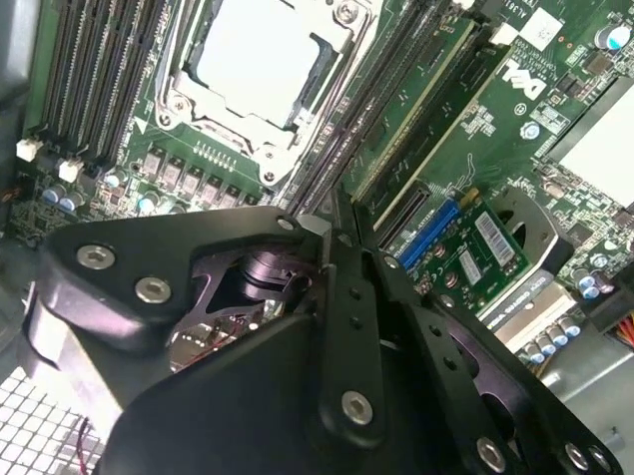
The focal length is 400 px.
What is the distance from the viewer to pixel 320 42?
161 mm

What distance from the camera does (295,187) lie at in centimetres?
20.1

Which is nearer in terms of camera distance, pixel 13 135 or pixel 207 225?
pixel 207 225

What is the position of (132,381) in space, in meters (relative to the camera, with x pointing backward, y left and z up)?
(-0.067, 0.031, -0.024)

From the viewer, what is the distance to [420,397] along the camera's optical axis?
8.2 centimetres

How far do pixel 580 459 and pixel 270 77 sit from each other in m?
0.162

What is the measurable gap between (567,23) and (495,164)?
2.45 inches

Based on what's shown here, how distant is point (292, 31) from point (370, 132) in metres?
0.055

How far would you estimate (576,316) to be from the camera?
0.231 meters

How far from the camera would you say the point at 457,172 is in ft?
0.632

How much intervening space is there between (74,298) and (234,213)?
0.164 feet

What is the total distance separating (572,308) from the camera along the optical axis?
22.8 cm

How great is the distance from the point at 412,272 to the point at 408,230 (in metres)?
0.023

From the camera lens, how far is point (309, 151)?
190 millimetres

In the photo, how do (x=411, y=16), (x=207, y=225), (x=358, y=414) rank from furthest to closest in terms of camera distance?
(x=411, y=16) → (x=207, y=225) → (x=358, y=414)

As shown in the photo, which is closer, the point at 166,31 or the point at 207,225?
the point at 207,225

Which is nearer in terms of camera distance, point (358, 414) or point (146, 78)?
point (358, 414)

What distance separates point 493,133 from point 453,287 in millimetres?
75

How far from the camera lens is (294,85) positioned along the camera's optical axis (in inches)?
6.69

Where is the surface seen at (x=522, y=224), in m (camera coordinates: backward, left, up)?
(-0.153, -0.080, 0.005)

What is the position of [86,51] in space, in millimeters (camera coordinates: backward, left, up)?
(-171, 101, 82)

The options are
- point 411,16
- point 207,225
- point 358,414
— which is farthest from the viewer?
point 411,16

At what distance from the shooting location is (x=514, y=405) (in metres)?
0.098
